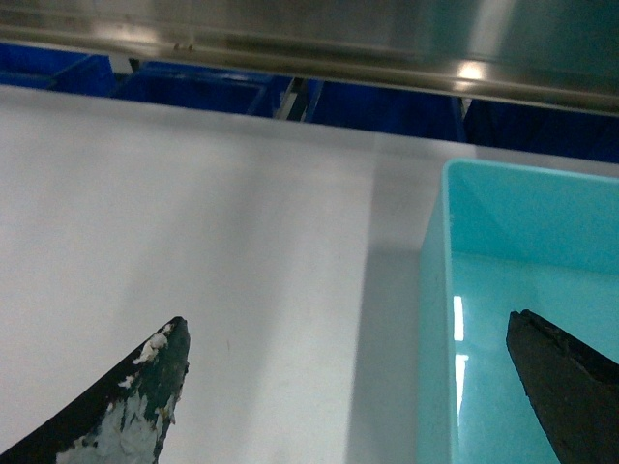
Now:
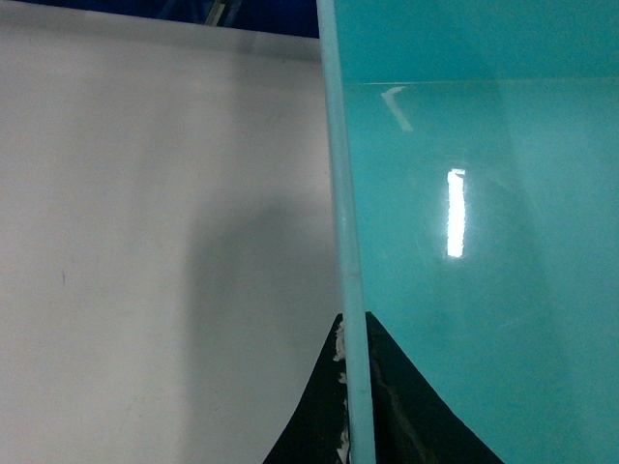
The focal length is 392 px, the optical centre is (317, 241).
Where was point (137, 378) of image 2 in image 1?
[298, 445]
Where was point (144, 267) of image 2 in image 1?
[298, 340]
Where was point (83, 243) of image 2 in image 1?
[245, 315]
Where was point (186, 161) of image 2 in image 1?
[326, 245]
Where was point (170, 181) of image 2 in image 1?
[314, 262]
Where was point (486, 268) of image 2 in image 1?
out of view
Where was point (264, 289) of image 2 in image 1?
[406, 368]
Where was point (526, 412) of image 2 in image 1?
out of view
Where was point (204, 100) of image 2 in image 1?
[336, 190]
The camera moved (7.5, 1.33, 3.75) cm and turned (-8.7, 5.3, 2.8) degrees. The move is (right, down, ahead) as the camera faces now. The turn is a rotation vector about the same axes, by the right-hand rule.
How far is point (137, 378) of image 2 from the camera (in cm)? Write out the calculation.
Same point in image 1: (298, 445)
Lens distortion: small
Without the rotation = (298, 445) rotated by (8.7, -5.3, -2.8) degrees = (272, 377)
Parallax in x = 272 − 137 = 135 px
Pixels from centre = 272 − 317 = -45 px
Depth = (focal length × move right − pixels from centre × move ahead) / parallax = (392 × 7.5 − (-45) × 3.75) / 135 = (2940 − (-168.75)) / 135 = 3108.75 / 135 = 23.0 cm
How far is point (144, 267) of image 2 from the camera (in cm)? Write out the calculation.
Same point in image 1: (298, 340)
Lens distortion: small
Without the rotation = (298, 340) rotated by (8.7, -5.3, -2.8) degrees = (266, 281)
Parallax in x = 266 − 144 = 122 px
Pixels from centre = 266 − 317 = -51 px
Depth = (focal length × move right − pixels from centre × move ahead) / parallax = (392 × 7.5 − (-51) × 3.75) / 122 = (2940 − (-191.25)) / 122 = 3131.25 / 122 = 25.7 cm
